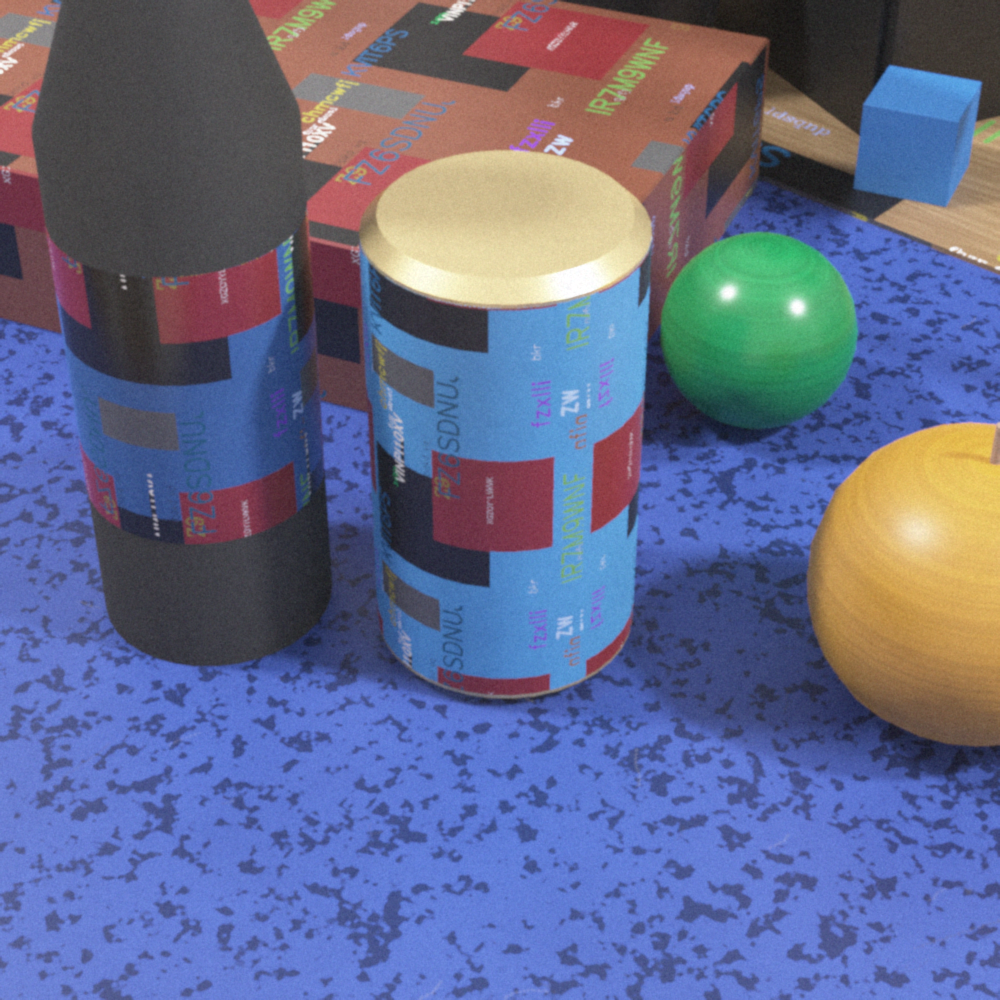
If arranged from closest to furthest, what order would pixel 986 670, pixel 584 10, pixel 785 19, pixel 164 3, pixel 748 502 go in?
pixel 164 3 → pixel 986 670 → pixel 748 502 → pixel 584 10 → pixel 785 19

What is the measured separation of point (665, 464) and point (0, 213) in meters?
0.218

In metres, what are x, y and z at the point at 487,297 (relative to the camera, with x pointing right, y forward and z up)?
(-0.003, 0.428, 0.043)

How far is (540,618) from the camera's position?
0.483 meters

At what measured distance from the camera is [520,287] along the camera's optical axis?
0.429 metres

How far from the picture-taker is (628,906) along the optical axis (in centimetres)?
45.0

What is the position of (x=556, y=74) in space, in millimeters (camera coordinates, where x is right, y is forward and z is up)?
(18, 655, 138)

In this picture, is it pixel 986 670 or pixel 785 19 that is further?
pixel 785 19

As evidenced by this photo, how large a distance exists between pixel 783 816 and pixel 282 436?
5.85 inches

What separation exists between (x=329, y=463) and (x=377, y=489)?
10.0 cm

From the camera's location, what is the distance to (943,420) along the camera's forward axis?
1.963ft

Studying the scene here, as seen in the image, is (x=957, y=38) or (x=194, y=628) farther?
(x=957, y=38)

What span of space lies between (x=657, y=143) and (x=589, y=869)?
9.91 inches

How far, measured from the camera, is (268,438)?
478mm

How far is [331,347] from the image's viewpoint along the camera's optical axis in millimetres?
592

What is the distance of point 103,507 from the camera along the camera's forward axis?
0.495 meters

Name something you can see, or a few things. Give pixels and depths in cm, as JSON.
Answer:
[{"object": "block", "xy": [916, 135], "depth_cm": 68.5}, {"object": "can", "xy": [505, 417], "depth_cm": 44.6}]

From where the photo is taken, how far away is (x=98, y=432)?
47.8cm
